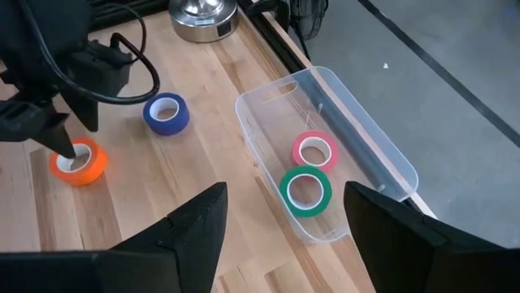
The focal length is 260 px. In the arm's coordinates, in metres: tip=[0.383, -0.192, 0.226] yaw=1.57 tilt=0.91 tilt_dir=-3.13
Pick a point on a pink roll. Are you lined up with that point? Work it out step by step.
Pink roll: at (315, 150)
Going straight down, the gripper lands at: (276, 267)
Offset right in the image ~ 0.056 m
Offset up in the image ~ 0.145 m
Image right, in the arm's axes = (cos(yaw), sin(yaw)) = (cos(1.57), sin(1.57)) = (0.001, 1.000)
Image up, in the arm's axes = (-sin(yaw), cos(yaw)) = (-1.000, 0.001)
Move = offset right * image right + offset up * image up = 0.056 * (0.001, 1.000) + 0.145 * (-1.000, 0.001) = (-0.145, 0.056) m
Goal = tip + move = (0.383, -0.192) + (-0.145, 0.056) = (0.238, -0.136) m
Distance to move = sqrt((-0.145)**2 + 0.056**2) = 0.155 m
Lined up (within 0.02 m)? 0.155 >= 0.02, so no
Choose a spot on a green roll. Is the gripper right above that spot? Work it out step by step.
Green roll: at (306, 189)
Going straight down, the gripper lands at: (276, 267)
Offset right in the image ~ 0.039 m
Offset up in the image ~ 0.088 m
Image right, in the arm's axes = (cos(yaw), sin(yaw)) = (cos(1.57), sin(1.57)) = (0.001, 1.000)
Image up, in the arm's axes = (-sin(yaw), cos(yaw)) = (-1.000, 0.001)
Move = offset right * image right + offset up * image up = 0.039 * (0.001, 1.000) + 0.088 * (-1.000, 0.001) = (-0.088, 0.039) m
Goal = tip + move = (0.383, -0.192) + (-0.088, 0.039) = (0.295, -0.153) m
Distance to move = sqrt((-0.088)**2 + 0.039**2) = 0.096 m
Lined up (within 0.02 m)? 0.096 >= 0.02, so no
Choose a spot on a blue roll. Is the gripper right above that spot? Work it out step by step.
Blue roll: at (166, 114)
Going straight down, the gripper lands at: (276, 267)
Offset right in the image ~ -0.165 m
Offset up in the image ~ 0.211 m
Image right, in the arm's axes = (cos(yaw), sin(yaw)) = (cos(1.57), sin(1.57)) = (0.001, 1.000)
Image up, in the arm's axes = (-sin(yaw), cos(yaw)) = (-1.000, 0.001)
Move = offset right * image right + offset up * image up = -0.165 * (0.001, 1.000) + 0.211 * (-1.000, 0.001) = (-0.211, -0.165) m
Goal = tip + move = (0.383, -0.192) + (-0.211, -0.165) = (0.172, -0.357) m
Distance to move = sqrt((-0.211)**2 + (-0.165)**2) = 0.268 m
Lined up (within 0.02 m)? 0.268 >= 0.02, so no
